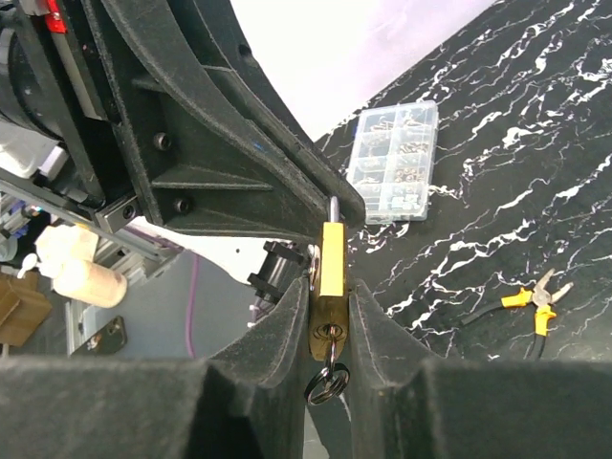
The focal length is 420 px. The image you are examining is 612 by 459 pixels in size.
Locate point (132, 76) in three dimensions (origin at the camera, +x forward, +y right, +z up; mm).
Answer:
(145, -59, 52)

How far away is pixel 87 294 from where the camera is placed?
0.84 meters

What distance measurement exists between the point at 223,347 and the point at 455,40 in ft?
2.25

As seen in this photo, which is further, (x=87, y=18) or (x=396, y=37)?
(x=396, y=37)

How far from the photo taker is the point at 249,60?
16.3cm

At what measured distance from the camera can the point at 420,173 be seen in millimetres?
621

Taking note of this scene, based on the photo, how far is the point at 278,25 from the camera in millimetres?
669

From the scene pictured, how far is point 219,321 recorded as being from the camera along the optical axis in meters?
0.74

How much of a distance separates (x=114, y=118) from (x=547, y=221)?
543 millimetres

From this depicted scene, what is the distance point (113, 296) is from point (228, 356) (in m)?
0.90

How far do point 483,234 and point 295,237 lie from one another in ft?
1.54

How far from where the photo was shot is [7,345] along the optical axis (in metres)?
2.33

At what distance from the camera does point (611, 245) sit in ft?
1.57

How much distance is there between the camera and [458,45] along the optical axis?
0.73 metres

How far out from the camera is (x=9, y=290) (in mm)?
2224

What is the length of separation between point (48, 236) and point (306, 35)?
2.373 ft

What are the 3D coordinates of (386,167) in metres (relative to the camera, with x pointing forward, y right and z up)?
(0.651, 0.129, 0.098)

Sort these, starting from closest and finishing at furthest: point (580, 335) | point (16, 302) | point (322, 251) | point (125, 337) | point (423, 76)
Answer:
point (322, 251) → point (580, 335) → point (423, 76) → point (125, 337) → point (16, 302)

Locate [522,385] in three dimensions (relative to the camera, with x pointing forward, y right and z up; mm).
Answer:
(32, 17, -12)

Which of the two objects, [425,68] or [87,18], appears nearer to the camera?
[87,18]

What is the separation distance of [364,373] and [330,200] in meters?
0.10

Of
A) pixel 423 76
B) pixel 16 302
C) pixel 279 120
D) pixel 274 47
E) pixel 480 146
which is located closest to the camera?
pixel 279 120

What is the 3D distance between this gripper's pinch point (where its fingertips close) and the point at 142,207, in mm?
81

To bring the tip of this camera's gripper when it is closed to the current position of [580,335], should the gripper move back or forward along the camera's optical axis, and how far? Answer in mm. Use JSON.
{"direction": "forward", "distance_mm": 308}

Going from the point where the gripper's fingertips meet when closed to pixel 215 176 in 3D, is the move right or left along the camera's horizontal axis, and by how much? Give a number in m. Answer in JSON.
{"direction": "left", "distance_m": 0.038}

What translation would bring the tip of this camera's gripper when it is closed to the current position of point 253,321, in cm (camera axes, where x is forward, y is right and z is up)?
(54.9, -8.8, -13.5)

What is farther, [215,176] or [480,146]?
[480,146]
